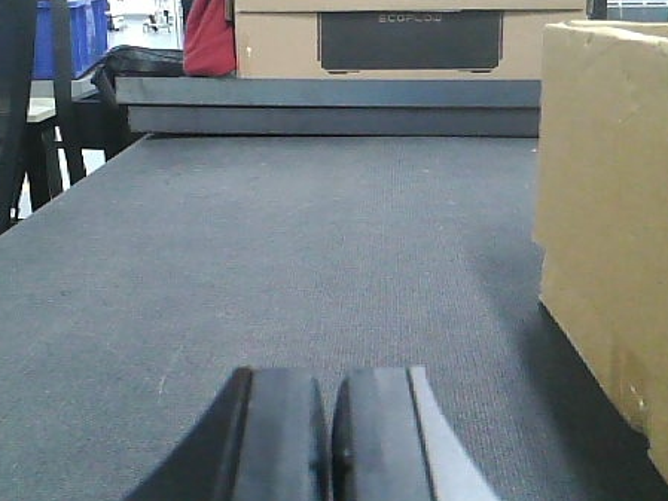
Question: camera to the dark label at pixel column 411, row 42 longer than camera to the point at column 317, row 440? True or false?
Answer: true

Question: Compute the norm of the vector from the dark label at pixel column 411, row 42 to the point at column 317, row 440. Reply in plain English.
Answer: As the crow flies, the dark label at pixel column 411, row 42 to the point at column 317, row 440 is 89.0 cm.

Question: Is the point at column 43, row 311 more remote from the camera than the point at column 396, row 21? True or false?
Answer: false

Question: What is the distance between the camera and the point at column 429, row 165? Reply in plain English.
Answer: The point at column 429, row 165 is at a depth of 83.5 cm.

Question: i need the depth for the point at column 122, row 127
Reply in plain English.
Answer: The z-distance from the camera to the point at column 122, row 127 is 126.0 cm.

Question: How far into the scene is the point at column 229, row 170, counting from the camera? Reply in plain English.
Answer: The distance from the camera to the point at column 229, row 170 is 83.1 cm.

